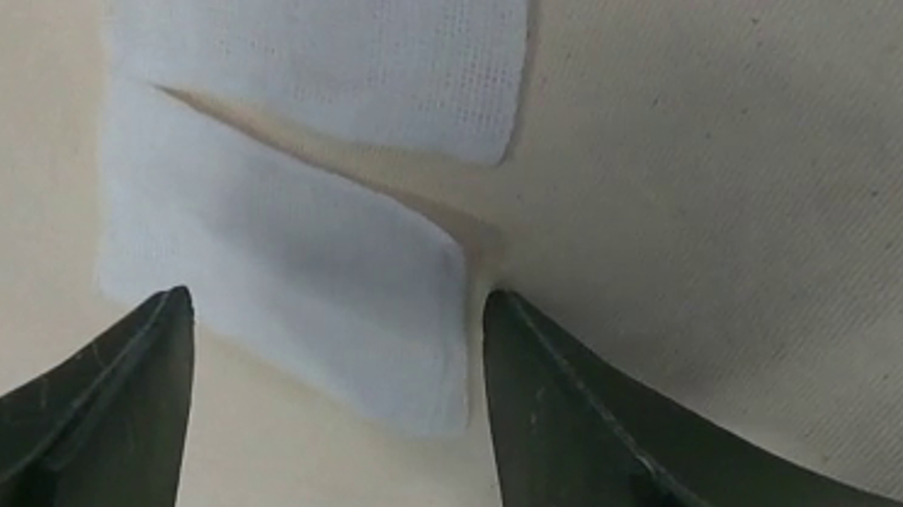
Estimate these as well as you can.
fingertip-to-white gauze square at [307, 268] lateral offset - Left: 0.5 cm
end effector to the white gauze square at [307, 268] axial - 1.3 cm
